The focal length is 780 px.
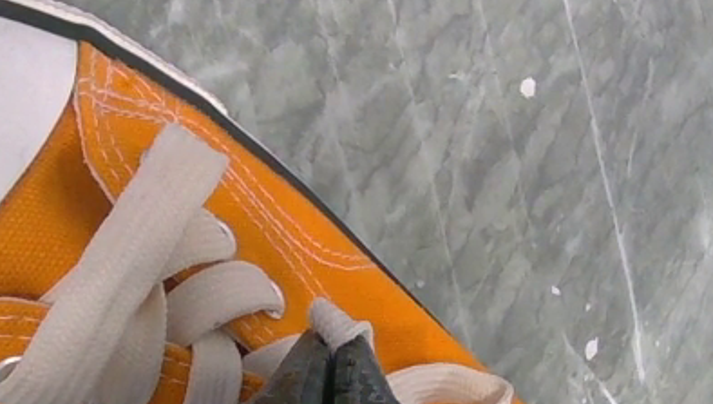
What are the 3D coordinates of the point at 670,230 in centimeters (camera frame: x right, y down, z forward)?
(12.1, 1.1, 29.9)

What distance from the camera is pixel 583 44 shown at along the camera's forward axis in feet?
0.892

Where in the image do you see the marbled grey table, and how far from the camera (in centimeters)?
(617, 33), 28.2 centimeters

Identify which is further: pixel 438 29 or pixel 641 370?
pixel 641 370

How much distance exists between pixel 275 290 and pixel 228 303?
0.015 metres

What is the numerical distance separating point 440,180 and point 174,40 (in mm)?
89

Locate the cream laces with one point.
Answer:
(131, 278)

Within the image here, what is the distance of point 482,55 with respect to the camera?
246mm

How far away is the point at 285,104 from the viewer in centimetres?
20.8

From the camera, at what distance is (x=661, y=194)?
11.64 inches

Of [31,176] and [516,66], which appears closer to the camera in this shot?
[31,176]

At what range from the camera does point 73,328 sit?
12.0 centimetres

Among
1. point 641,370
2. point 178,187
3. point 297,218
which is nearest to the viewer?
point 178,187

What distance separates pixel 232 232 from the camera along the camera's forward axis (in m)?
0.158

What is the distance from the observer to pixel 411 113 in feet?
0.758

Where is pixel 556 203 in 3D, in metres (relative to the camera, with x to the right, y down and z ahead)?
(0.068, 0.001, 0.264)

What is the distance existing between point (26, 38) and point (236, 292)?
5.8 cm

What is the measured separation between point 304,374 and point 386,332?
6.5 centimetres

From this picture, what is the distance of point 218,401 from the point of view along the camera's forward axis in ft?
0.466
